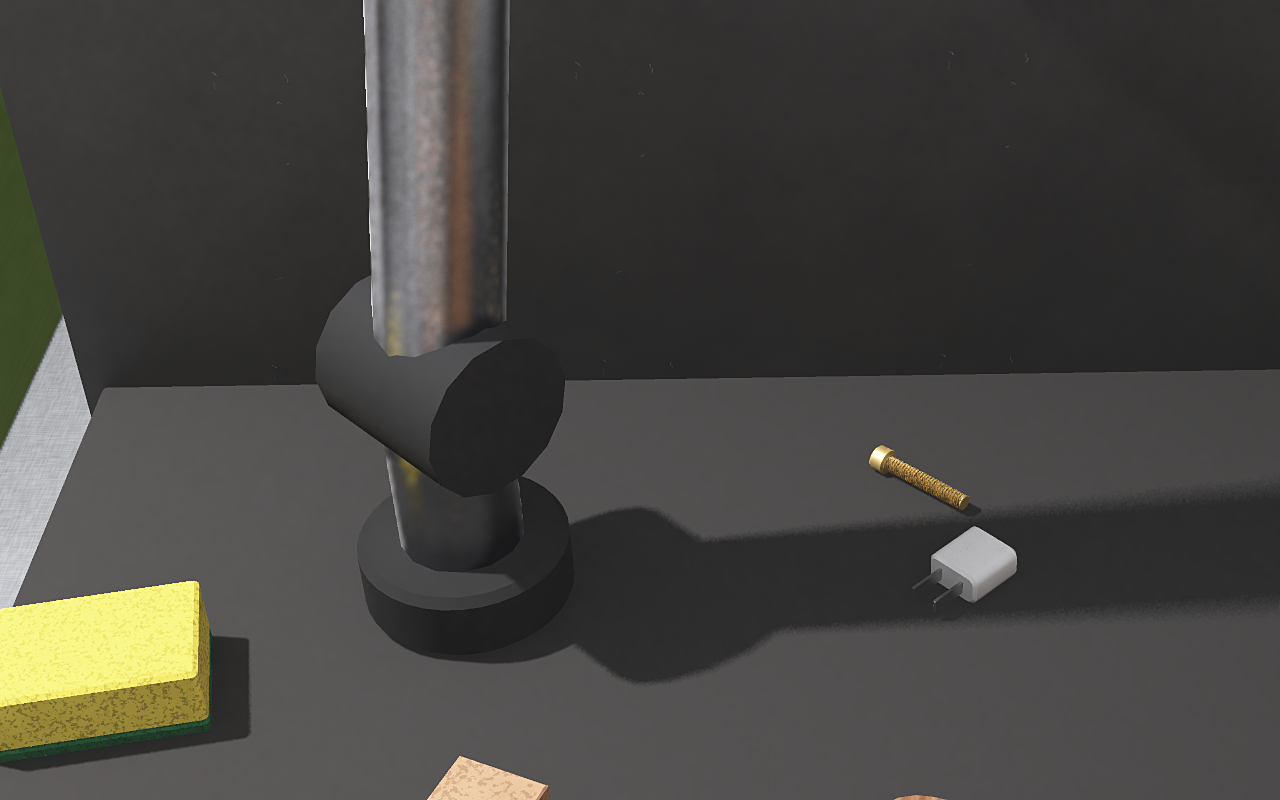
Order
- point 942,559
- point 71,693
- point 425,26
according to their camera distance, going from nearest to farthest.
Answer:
point 425,26 → point 71,693 → point 942,559

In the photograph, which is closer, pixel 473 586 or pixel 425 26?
pixel 425 26

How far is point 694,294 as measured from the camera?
3.614 feet

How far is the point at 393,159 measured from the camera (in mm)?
861

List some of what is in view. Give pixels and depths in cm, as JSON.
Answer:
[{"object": "plug", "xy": [969, 567], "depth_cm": 98.2}]

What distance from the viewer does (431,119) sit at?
847 millimetres

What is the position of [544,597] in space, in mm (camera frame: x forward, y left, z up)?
(979, 43, -89)

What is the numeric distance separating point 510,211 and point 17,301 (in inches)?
67.30

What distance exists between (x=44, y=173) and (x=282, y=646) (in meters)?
0.275

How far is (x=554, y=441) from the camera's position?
1.100m

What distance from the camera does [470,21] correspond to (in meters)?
0.829

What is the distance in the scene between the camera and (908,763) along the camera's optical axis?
2.994 feet

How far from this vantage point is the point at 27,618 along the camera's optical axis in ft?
3.169

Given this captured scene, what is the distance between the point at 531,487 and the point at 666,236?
0.152 m

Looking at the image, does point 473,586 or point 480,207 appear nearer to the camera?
point 480,207

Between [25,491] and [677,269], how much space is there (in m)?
1.608

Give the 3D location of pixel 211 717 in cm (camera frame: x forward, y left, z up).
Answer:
(95.7, 18.9, -14.0)

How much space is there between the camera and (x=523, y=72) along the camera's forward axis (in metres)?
1.029
